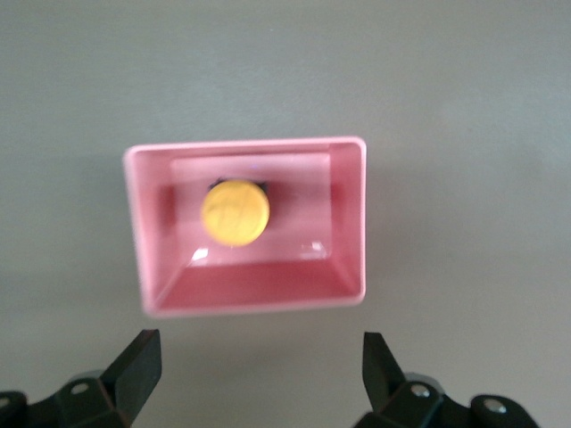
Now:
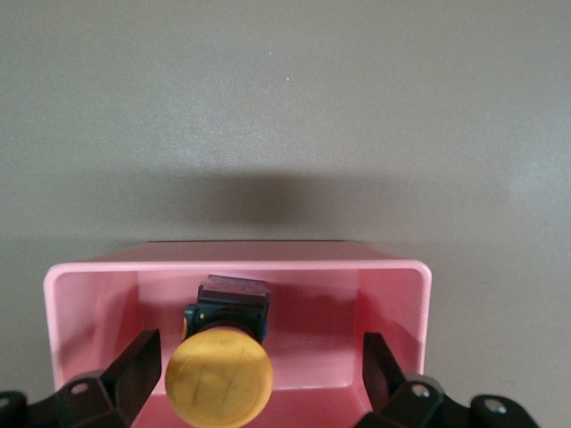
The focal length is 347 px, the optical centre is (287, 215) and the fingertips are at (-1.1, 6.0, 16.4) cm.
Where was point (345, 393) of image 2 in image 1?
[327, 263]
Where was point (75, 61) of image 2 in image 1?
[120, 24]
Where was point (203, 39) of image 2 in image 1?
[209, 3]
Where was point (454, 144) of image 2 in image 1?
[395, 72]
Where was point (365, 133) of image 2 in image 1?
[329, 67]
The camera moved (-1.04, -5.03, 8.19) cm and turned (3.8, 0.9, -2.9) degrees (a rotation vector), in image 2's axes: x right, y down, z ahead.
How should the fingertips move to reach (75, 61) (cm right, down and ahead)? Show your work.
In image 1: (120, 24)
Lens distortion: small
Without the rotation = (120, 24) rotated by (-3.8, -0.9, 2.9) degrees = (128, 44)
Disparity in x = 128 - 75 = 53 px
Pixels from centre = 128 - 287 = -159 px
Depth = (focal length * move right - pixels from centre * move ahead) / disparity = (347 * (-1.04) - (-159) * 8.19) / 53 = (-360.88 - (-1302.21)) / 53 = 941.33 / 53 = 17.8 cm
Right of the camera ~ -11.1 cm
Down from the camera ~ -8.0 cm
Offset = (right, down, depth) - fingertips = (-11.1, -8.0, 17.8) - (-1.1, 6.0, 16.4) = (-10.0, -14.0, 1.4) cm
If I closed now, would that point be between the fingertips? no
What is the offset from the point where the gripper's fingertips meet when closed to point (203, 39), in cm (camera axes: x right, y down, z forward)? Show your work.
In image 1: (209, 3)
Lens distortion: small, but the parallax is too slight for a reliable depth
Estimated depth ~ 18.5 cm
Right of the camera = (x - centre x) * depth / focal length = (203 - 287) * 18.5 / 347 = -4.5 cm
Down from the camera = (y - centre y) * depth / focal length = (39 - 215) * 18.5 / 347 = -9.4 cm
Offset = (right, down, depth) - fingertips = (-4.5, -9.4, 18.5) - (-1.1, 6.0, 16.4) = (-3.4, -15.4, 2.1) cm
If I closed now, would that point be between the fingertips? no
